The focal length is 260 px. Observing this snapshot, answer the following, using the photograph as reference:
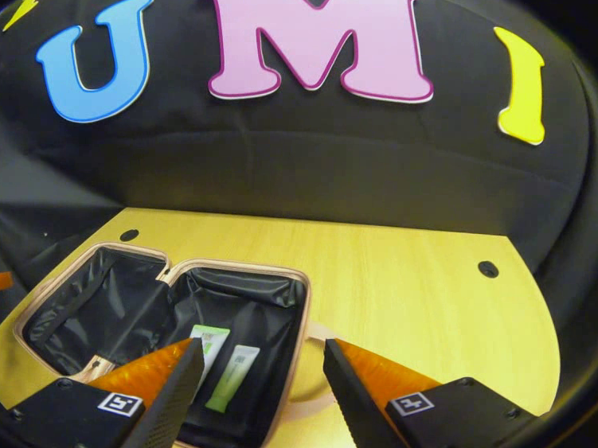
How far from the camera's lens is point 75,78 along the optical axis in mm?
285

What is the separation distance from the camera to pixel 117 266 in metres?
0.373

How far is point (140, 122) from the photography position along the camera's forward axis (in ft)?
1.342

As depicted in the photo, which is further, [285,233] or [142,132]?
[285,233]

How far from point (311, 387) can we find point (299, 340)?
9.0 cm

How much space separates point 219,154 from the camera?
0.469m

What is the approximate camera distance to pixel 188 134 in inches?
17.12

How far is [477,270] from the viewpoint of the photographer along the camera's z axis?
0.464m

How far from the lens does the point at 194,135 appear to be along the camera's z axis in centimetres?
43.5

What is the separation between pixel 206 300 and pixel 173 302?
5.9cm

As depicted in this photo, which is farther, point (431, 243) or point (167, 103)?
point (431, 243)

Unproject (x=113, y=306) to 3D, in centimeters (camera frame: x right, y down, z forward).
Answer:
(-28.2, 14.6, 29.9)

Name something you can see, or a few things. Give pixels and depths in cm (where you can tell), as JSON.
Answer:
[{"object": "pale wooden table", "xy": [400, 291], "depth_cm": 42.8}, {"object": "suitcase", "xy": [162, 343]}]

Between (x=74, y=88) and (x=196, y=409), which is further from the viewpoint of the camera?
(x=74, y=88)

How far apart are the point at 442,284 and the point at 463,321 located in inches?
4.02

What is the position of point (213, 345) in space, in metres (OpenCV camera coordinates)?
(-0.116, 0.196, 0.308)

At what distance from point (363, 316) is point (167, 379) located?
1.167 feet

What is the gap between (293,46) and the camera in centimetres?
30.7
